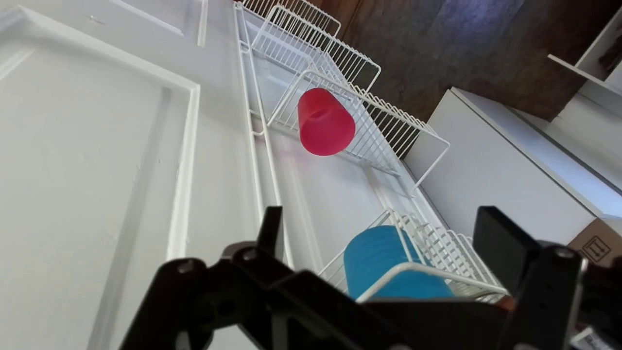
* **the bright pink cup width (real):** 7 centimetres
* **distance camera to the bright pink cup:** 49 centimetres
